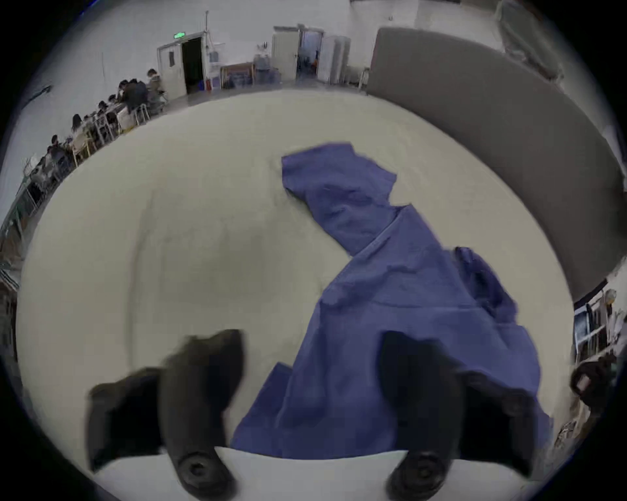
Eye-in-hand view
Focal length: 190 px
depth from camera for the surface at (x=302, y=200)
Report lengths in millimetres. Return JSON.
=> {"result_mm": 212}
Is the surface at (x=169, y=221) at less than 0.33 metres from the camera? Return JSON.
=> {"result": true}
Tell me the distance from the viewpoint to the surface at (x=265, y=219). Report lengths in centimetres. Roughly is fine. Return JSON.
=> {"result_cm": 19}
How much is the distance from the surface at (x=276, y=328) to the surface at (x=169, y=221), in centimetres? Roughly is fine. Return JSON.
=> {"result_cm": 18}
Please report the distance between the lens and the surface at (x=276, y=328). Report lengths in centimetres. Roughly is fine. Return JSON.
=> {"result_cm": 13}
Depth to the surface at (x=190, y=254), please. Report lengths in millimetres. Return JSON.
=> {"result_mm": 161}
